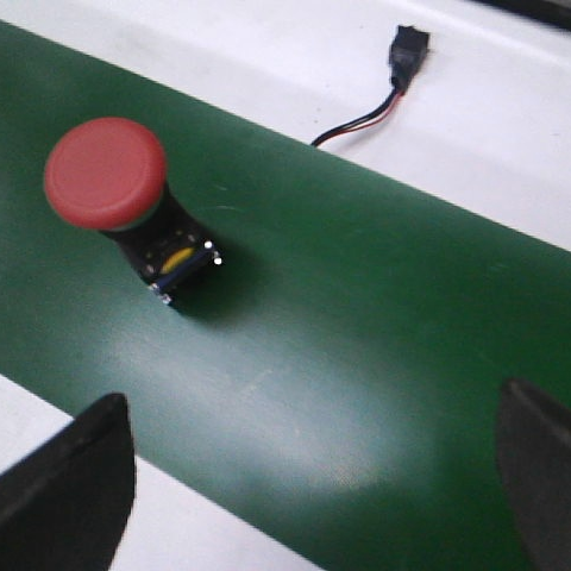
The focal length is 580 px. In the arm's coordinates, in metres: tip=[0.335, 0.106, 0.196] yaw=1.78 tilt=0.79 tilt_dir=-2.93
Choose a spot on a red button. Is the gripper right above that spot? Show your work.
Red button: at (106, 167)
Going straight down, the gripper lands at: (325, 482)
Error right in the picture ≈ -0.059 m
Error up in the picture ≈ 0.077 m
Picture right, in the arm's axes = (cos(yaw), sin(yaw)) = (cos(1.78), sin(1.78)) = (-0.208, 0.978)
Picture up, in the arm's axes = (-sin(yaw), cos(yaw)) = (-0.978, -0.208)
Move = error right * picture right + error up * picture up = -0.059 * (-0.208, 0.978) + 0.077 * (-0.978, -0.208) = (-0.063, -0.074) m
Target = tip + move = (0.335, 0.106) + (-0.063, -0.074) = (0.272, 0.032) m
Distance to move = sqrt((-0.063)^2 + (-0.074)^2) = 0.097 m
Lined up (within 0.02 m)? 0.097 >= 0.02, so no
